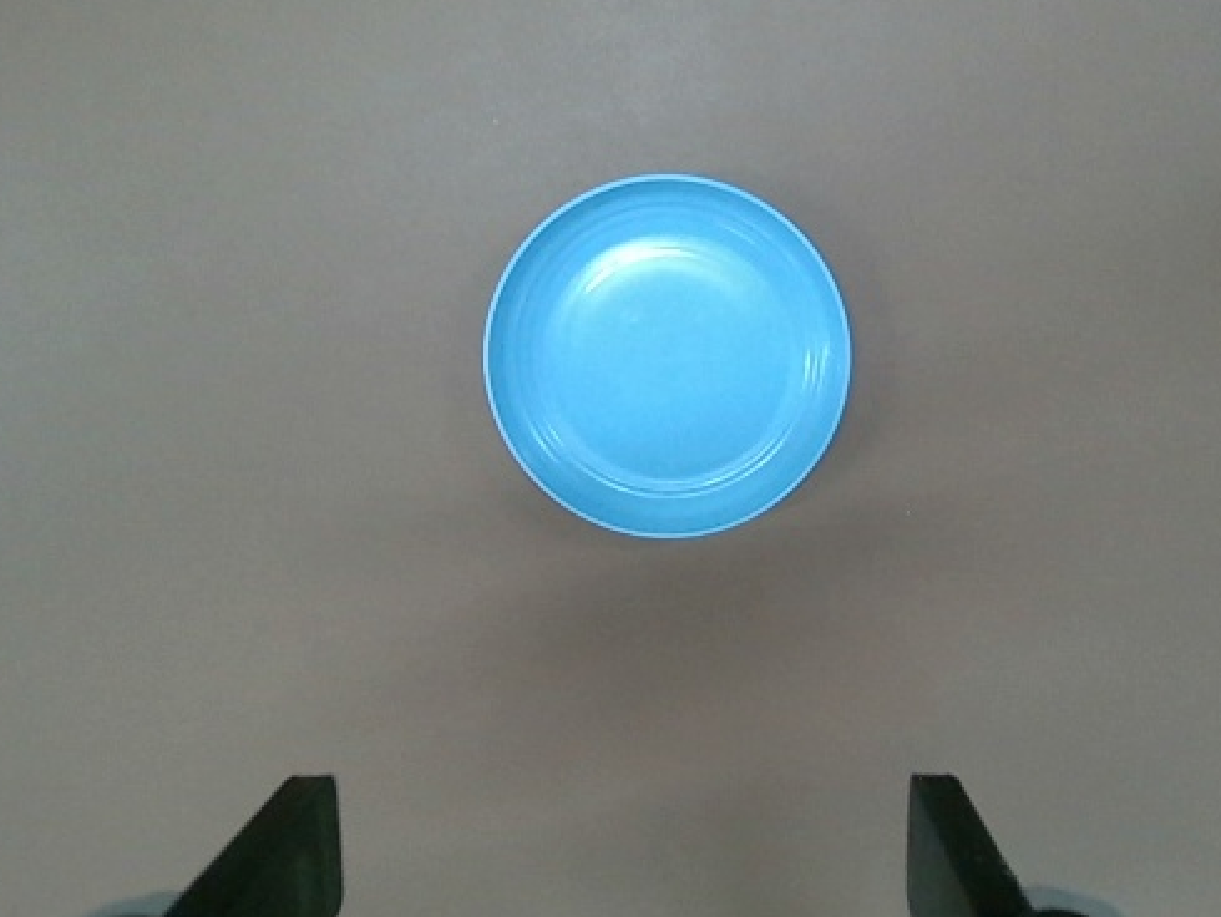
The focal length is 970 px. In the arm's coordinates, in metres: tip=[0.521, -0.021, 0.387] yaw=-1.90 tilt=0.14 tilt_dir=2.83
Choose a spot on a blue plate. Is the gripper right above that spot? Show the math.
Blue plate: pixel (666, 322)
Where the gripper would land: (667, 386)
Offset right in the image ≈ 0.000 m
Offset up in the image ≈ 0.035 m
Image right, in the arm's axes = (cos(yaw), sin(yaw)) = (cos(-1.90), sin(-1.90)) = (-0.323, -0.946)
Image up, in the arm's axes = (-sin(yaw), cos(yaw)) = (0.946, -0.323)
Move = offset right × image right + offset up × image up = 0.000 × (-0.323, -0.946) + 0.035 × (0.946, -0.323) = (0.033, -0.011) m
Target = tip + move = (0.521, -0.021) + (0.033, -0.011) = (0.554, -0.032) m
Distance to move = √(0.033² + (-0.011)²) = 0.035 m
Lined up (within 0.02 m)? 0.035 ≥ 0.02, so no
